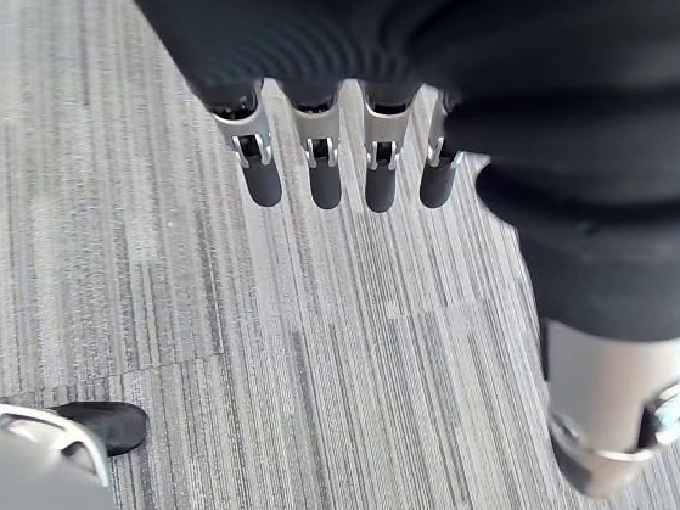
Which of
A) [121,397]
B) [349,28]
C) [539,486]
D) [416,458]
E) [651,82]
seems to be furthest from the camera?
[539,486]

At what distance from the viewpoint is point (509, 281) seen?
2.924 ft

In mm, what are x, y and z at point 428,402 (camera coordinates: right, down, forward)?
(173, 286, 694)

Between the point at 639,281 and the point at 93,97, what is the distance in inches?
27.43

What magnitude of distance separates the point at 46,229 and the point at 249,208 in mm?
263

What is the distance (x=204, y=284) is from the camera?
22.37 inches

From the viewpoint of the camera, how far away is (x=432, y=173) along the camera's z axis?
0.457 feet

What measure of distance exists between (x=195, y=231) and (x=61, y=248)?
16.2 centimetres

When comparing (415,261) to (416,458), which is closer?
(416,458)

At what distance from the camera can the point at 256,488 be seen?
53.1 cm

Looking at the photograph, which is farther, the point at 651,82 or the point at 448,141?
the point at 448,141

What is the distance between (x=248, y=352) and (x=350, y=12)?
1.856ft

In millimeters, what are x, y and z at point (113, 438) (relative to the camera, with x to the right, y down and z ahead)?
(-278, 227, 467)

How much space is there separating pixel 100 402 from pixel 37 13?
0.556 m

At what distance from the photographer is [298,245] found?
2.130ft

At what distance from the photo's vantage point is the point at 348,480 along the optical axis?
58.9 cm

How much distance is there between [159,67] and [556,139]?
71.5cm

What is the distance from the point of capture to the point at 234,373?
1.824 feet

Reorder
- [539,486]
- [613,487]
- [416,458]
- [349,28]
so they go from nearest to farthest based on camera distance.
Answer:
[349,28]
[613,487]
[416,458]
[539,486]

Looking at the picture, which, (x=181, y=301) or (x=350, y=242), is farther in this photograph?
(x=350, y=242)

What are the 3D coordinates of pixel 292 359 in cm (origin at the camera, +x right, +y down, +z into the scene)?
(-7.6, 16.9, 59.7)

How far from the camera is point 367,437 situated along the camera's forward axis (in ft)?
2.043

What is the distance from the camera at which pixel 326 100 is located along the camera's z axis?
0.393ft
